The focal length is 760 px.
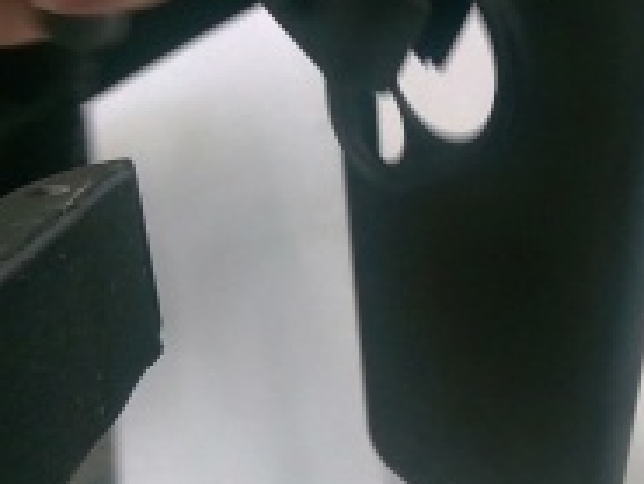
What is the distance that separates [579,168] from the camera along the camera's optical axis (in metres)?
0.131

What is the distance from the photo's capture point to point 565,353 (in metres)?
0.156

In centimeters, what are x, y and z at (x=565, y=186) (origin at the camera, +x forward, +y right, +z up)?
(13.5, 4.5, 1.0)

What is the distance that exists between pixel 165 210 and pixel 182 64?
13.3 cm

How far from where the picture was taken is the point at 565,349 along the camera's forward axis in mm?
155

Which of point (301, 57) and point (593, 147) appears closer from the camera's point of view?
point (593, 147)

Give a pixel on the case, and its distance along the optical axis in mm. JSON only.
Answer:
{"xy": [520, 339], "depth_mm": 166}

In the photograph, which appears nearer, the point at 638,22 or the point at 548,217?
the point at 638,22

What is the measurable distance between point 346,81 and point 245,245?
0.793 ft

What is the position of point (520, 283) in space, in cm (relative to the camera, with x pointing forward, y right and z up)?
(15.8, 4.2, -0.9)

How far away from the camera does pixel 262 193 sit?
390 mm

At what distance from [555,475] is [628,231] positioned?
0.075 metres

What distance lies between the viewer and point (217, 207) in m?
0.401

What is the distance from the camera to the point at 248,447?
0.982 ft

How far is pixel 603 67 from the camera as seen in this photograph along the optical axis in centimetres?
11.8

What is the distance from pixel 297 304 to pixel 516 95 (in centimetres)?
20.9

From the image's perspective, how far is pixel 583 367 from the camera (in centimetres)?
15.3

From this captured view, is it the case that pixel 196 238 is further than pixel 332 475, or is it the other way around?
pixel 196 238
